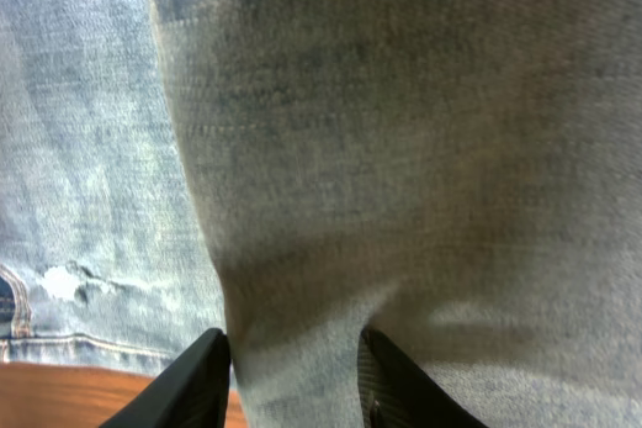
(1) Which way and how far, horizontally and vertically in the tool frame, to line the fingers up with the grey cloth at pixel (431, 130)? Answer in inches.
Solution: 1.5 in to the right and 1.7 in up
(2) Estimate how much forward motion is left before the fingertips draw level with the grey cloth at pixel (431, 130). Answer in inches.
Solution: approximately 1.5 in
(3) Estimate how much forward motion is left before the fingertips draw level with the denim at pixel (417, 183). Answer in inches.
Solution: approximately 1.5 in
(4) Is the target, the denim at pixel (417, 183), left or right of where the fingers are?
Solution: right
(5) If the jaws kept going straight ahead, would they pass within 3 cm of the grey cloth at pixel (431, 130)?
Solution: no
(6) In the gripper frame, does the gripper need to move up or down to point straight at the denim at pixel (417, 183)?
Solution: up
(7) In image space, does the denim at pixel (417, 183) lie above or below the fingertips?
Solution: above
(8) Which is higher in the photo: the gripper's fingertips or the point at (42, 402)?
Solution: the gripper's fingertips
